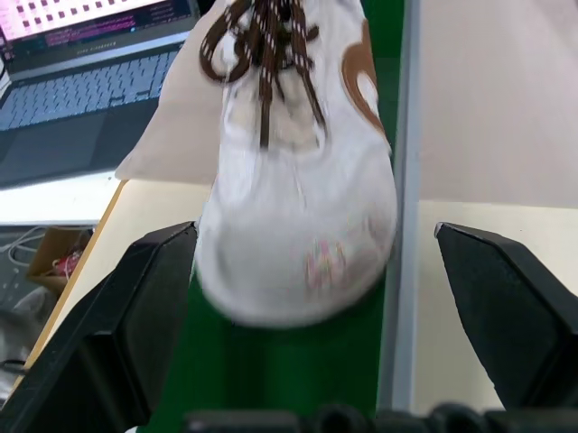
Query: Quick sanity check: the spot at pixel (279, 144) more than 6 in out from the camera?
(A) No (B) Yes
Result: (A) No
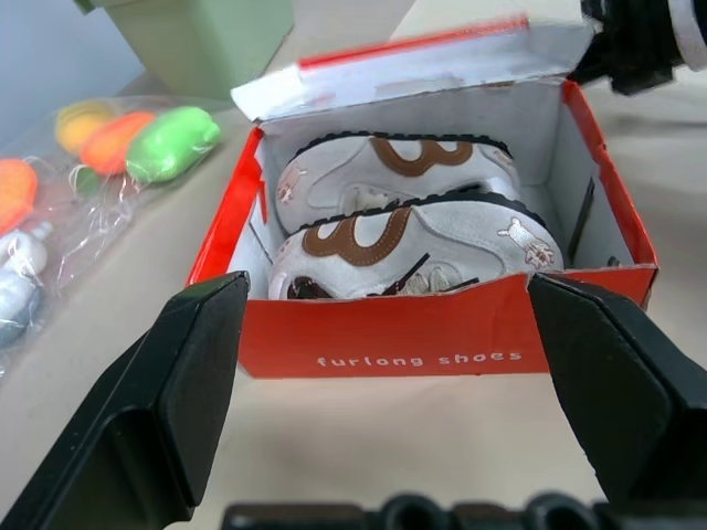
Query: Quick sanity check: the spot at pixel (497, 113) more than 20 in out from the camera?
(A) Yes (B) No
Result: (B) No
